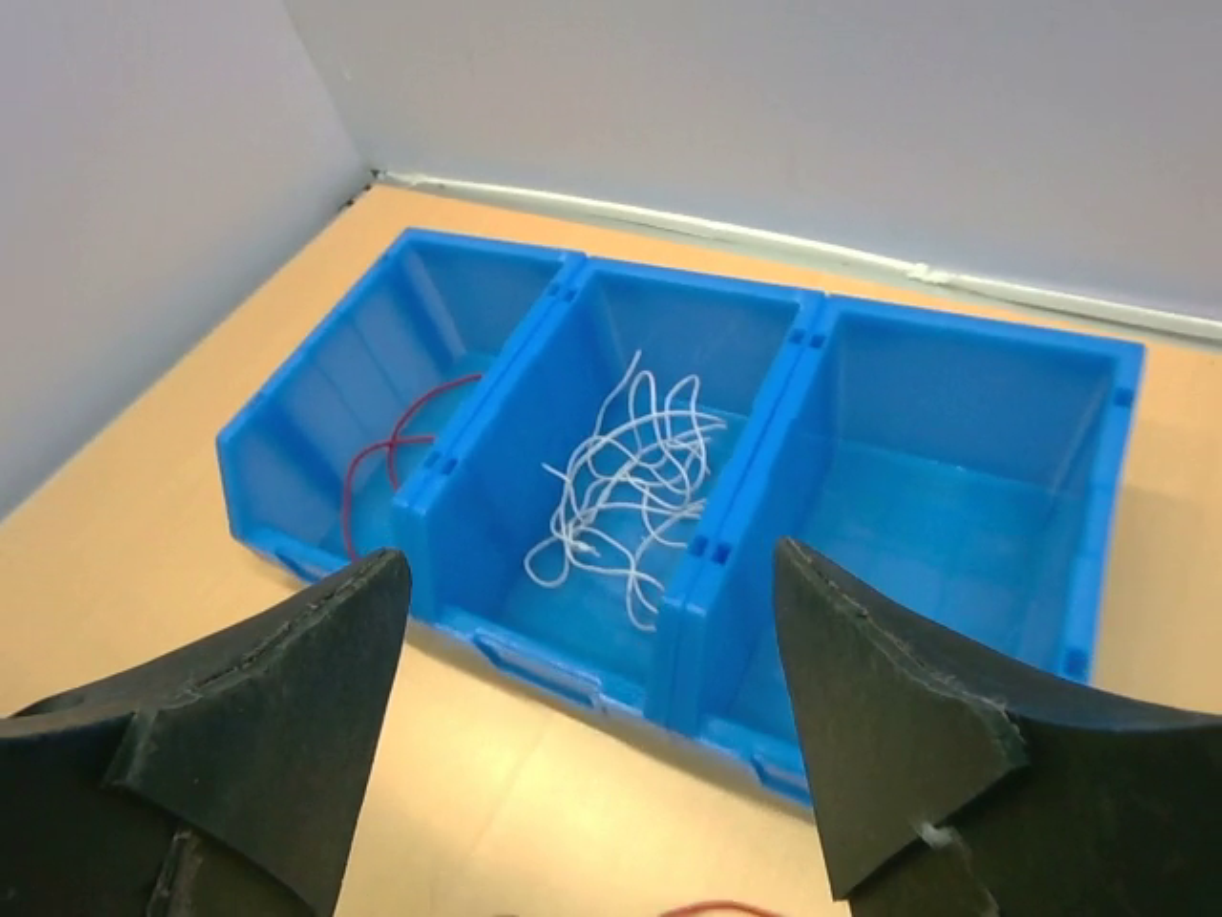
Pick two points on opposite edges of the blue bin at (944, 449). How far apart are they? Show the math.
Physical span ≈ 14.7 cm
Opposite edges: (721, 529), (1097, 593)
Apparent span = √((1097 − 721)² + (593 − 529)²) = 381 px
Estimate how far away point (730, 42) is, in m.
0.519
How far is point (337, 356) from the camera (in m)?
0.493
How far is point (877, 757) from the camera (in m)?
0.090
